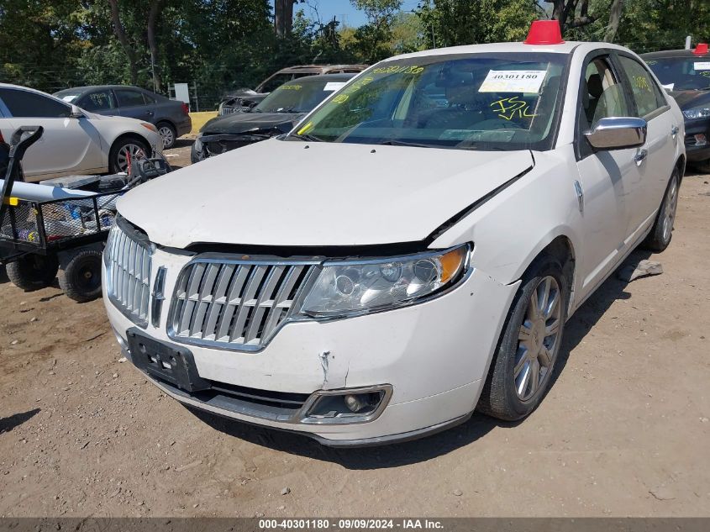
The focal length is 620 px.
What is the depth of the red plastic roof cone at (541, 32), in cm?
387.1
